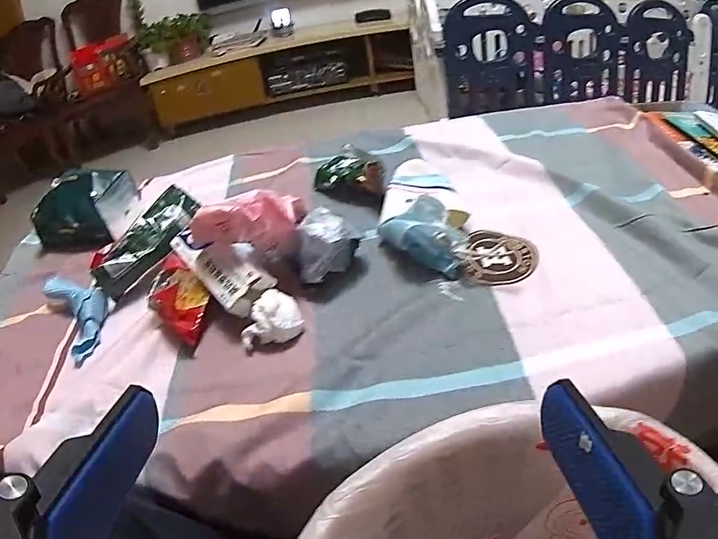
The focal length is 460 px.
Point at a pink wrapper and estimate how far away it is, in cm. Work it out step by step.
Location: (260, 217)
Edge pixels: (195, 214), (296, 225)
Span in the image = sqrt((296 - 195)**2 + (225 - 214)**2) = 102 px
True span ~ 9.1 cm
Depth = focal length * true span / span in the image = 460 * 9.1 / 102 = 41.0 cm
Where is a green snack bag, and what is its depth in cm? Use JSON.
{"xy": [143, 244], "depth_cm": 45.3}
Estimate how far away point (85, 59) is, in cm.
206.6
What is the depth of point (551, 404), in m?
0.103
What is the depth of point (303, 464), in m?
0.280
